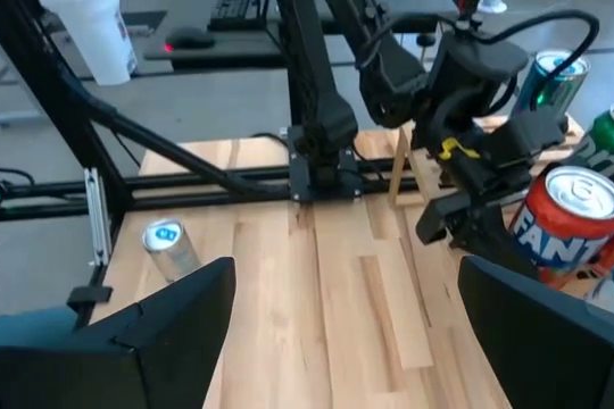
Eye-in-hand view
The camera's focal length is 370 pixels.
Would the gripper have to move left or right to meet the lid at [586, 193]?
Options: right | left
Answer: right
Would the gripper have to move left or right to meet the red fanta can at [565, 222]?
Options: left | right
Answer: right
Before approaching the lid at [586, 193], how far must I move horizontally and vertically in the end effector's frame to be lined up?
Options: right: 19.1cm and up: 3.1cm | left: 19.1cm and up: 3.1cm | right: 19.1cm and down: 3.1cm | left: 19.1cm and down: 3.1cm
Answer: right: 19.1cm and down: 3.1cm
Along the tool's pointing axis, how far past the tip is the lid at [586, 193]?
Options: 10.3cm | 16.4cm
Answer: 16.4cm
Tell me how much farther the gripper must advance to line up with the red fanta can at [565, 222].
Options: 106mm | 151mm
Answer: 151mm
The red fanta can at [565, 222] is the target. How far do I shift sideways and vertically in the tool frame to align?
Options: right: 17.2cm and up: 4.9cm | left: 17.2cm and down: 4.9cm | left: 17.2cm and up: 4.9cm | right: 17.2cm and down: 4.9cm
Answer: right: 17.2cm and down: 4.9cm
